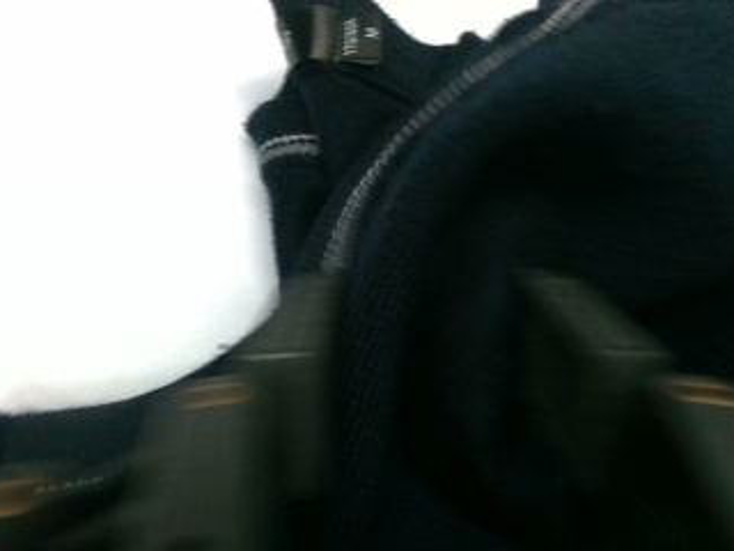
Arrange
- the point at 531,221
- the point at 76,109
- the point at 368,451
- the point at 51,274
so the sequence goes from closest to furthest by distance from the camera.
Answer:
the point at 368,451, the point at 531,221, the point at 51,274, the point at 76,109

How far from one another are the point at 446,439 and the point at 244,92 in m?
0.135

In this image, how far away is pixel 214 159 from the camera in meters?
0.160

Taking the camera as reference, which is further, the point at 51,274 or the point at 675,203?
the point at 51,274

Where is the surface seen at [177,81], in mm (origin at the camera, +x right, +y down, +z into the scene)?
(-65, -67, 173)

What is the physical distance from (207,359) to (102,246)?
4.6 centimetres

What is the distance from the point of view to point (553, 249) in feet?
0.372

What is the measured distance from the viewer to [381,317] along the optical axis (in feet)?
0.299

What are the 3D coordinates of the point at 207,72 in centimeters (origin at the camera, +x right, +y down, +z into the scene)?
(-5.6, -7.1, 17.7)

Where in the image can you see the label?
(329,35)

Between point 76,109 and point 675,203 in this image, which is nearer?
point 675,203

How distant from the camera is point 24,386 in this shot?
0.123m

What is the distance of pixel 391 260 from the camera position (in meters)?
0.092

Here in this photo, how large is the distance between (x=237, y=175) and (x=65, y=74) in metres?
0.070

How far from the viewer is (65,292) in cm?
13.5

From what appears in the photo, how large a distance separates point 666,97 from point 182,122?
13.9cm

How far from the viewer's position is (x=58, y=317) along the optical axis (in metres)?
0.131

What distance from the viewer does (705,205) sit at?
0.105 meters
